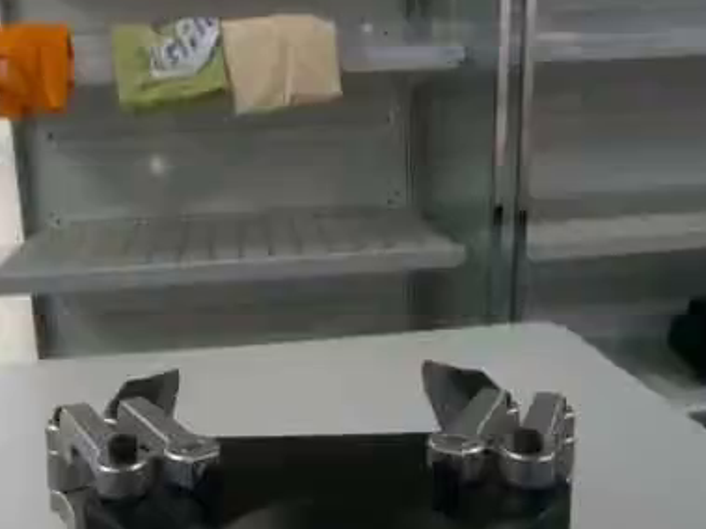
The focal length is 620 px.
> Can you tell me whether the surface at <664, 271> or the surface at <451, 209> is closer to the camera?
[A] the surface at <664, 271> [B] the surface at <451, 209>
B
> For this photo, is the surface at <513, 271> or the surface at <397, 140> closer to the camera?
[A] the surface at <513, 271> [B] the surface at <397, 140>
A
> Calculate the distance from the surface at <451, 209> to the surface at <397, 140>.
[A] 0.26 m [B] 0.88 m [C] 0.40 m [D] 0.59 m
A
